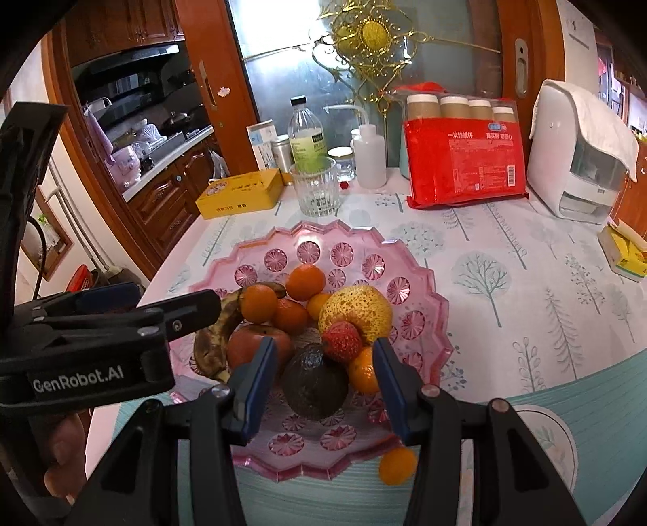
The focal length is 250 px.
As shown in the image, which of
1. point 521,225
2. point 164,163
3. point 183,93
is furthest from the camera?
point 183,93

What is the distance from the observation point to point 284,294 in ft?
0.925

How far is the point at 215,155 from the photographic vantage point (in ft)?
4.987

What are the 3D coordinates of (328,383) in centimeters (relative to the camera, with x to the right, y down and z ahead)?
(0.3, 8.3, 18.5)

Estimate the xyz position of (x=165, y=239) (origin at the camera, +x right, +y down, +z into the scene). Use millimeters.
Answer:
(-896, -220, 1179)

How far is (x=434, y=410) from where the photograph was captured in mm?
68

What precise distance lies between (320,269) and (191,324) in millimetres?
220

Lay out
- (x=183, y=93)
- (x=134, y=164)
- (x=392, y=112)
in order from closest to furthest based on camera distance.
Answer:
(x=392, y=112), (x=134, y=164), (x=183, y=93)

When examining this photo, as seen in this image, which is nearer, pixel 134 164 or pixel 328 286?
pixel 328 286

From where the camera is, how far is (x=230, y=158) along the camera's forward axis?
23.75 inches

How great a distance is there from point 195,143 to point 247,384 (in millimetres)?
1767

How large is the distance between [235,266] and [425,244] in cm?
27.2

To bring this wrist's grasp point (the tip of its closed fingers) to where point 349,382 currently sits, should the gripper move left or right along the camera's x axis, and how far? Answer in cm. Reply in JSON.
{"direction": "right", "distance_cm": 2.0}

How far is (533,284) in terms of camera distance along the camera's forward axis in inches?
10.47

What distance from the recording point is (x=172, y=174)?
117.3 centimetres

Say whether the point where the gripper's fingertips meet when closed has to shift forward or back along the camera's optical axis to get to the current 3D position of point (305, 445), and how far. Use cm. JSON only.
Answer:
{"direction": "forward", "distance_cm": 3.4}

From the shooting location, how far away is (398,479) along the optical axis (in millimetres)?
149

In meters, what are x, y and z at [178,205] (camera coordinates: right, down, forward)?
(-0.884, -0.445, 1.267)

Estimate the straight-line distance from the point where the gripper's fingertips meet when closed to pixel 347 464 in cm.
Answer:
9.1

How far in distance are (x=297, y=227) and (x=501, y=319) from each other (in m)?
0.285

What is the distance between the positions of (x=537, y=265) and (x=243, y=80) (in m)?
0.700

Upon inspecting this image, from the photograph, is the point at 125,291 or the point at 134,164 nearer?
the point at 125,291

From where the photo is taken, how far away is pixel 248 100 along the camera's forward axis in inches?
18.05

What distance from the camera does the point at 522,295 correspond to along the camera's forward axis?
10.25 inches

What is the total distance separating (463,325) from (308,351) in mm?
183

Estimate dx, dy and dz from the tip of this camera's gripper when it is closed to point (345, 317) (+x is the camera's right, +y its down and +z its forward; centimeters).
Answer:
(1.7, -0.3, 8.5)

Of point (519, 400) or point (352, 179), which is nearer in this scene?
point (519, 400)
